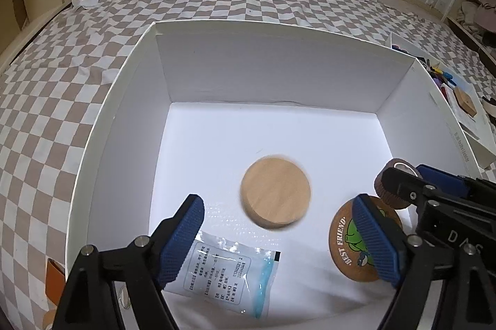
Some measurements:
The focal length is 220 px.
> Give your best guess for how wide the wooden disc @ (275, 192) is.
66mm
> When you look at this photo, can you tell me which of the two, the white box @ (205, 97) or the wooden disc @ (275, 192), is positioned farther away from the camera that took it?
The white box
